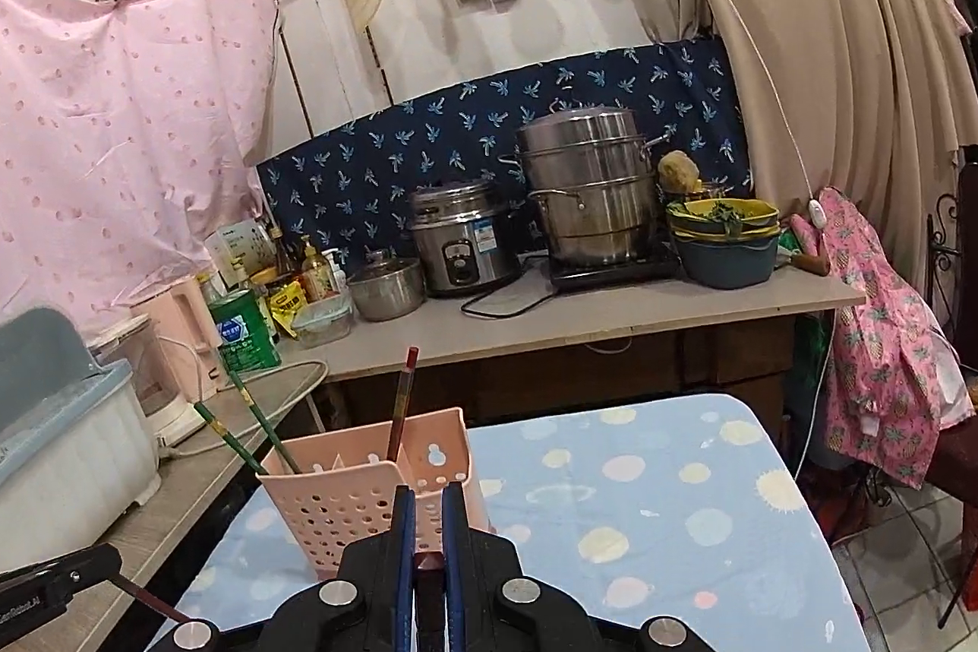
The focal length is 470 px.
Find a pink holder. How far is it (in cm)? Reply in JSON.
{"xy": [328, 510], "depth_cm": 39.0}
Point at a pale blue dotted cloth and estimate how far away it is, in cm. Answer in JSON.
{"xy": [665, 506], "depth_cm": 40.4}
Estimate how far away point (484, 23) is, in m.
1.067
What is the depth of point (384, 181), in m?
1.275
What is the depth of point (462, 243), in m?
1.030
